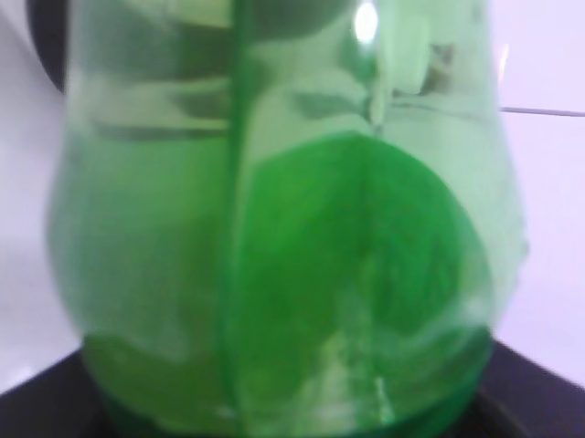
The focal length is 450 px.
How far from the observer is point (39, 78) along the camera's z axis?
0.540 ft

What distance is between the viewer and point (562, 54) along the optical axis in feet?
0.993

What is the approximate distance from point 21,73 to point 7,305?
0.083 metres

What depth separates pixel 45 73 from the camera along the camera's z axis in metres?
0.165

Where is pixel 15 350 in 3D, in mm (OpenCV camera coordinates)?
(-104, 56, 169)

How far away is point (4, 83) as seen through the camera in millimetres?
153

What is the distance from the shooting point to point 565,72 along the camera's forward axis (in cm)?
30.4

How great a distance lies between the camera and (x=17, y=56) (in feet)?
0.513

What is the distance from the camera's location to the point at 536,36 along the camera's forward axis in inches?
12.09

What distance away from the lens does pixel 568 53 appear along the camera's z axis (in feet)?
0.989

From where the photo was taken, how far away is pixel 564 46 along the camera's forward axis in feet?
0.989

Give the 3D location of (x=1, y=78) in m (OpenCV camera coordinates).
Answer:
(-0.099, -0.042, 0.152)

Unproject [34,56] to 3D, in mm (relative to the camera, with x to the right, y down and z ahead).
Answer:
(-93, -52, 161)
